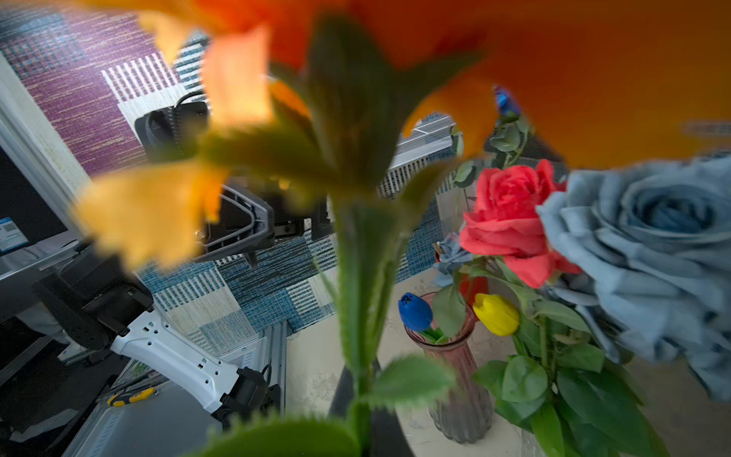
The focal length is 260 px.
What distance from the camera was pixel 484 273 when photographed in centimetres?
24.6

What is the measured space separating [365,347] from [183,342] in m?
0.500

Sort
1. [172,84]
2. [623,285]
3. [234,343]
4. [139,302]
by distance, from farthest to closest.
1. [234,343]
2. [172,84]
3. [139,302]
4. [623,285]

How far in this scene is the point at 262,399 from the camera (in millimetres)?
491

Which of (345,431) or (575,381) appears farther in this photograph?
(575,381)

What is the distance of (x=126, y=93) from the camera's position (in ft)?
1.816

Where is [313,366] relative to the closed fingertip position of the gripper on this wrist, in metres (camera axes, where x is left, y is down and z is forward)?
(0.121, 0.278, 0.547)

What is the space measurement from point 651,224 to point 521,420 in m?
0.219

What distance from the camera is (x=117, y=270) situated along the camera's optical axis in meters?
0.345

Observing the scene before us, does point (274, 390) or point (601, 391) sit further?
point (274, 390)

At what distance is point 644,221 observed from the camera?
12.5 centimetres

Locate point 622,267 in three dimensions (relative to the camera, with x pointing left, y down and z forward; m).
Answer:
(-0.125, 0.018, 0.123)

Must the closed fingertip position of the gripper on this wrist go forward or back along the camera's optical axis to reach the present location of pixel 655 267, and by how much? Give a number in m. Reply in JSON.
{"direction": "forward", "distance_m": 0.019}

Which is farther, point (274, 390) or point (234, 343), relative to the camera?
point (234, 343)

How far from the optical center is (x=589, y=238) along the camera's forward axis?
12.7 centimetres

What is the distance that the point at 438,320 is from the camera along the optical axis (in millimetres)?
281

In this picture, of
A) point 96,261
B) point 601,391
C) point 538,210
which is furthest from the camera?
point 96,261

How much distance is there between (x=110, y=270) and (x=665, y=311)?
1.706 feet

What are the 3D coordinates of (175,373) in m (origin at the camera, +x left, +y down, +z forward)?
(0.309, 0.227, 0.426)

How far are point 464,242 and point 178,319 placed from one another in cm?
85.5

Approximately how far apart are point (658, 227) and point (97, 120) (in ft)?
2.833

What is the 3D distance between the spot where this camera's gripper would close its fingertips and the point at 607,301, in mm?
122

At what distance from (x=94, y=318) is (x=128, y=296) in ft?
0.143

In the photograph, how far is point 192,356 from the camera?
17.37 inches

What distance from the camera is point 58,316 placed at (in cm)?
34.5

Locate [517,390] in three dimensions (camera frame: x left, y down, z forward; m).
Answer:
(-0.147, 0.145, 0.242)

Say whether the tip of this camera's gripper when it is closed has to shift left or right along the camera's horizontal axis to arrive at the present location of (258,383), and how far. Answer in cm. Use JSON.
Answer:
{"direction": "left", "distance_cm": 19.7}
